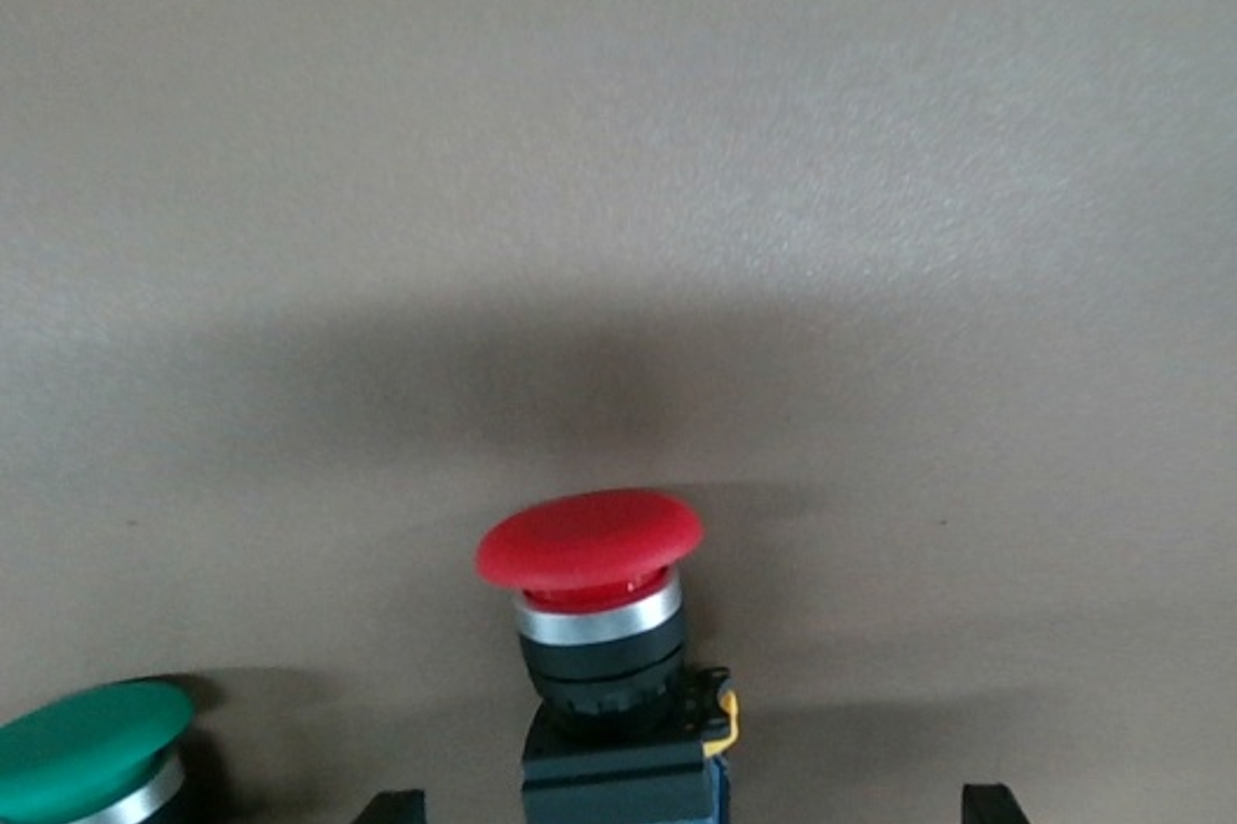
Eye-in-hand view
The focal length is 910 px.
Operator: If a robot mixed up left and right and fetched what it thought was the right one of the red button at pixel (586, 553) and the green-capped button at pixel (85, 750) in this image, which would it bring, the red button at pixel (586, 553) or the green-capped button at pixel (85, 750)? Return JSON.
Robot: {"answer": "the green-capped button"}
Operator: Of the two sideways gaps around the green-capped button at pixel (85, 750), is the gap to the left border the smaller one? Return JSON.
Robot: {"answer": "yes"}
Operator: With y growing downward, would a filter keeping objects whose y is smaller than the y of the green-capped button at pixel (85, 750) keep the red button at pixel (586, 553)? Return JSON.
Robot: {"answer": "yes"}
